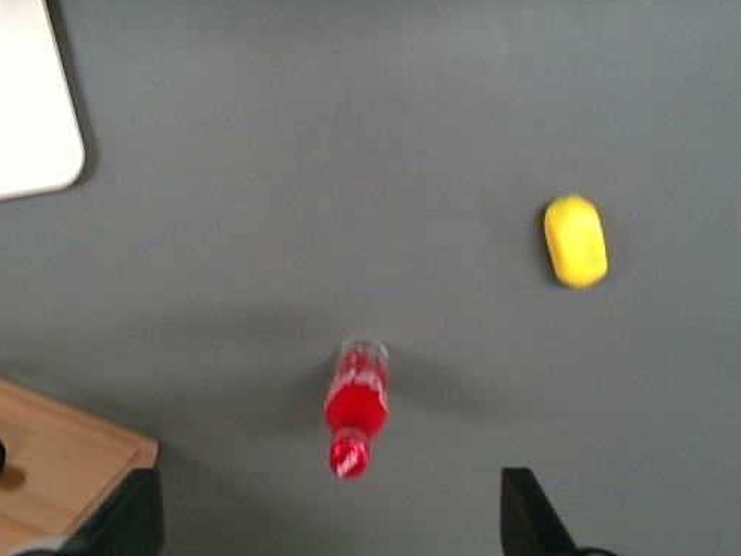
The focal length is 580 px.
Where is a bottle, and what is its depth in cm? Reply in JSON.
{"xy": [356, 408], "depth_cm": 46.2}
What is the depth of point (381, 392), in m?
0.49
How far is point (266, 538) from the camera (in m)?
0.65
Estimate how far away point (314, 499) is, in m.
0.63
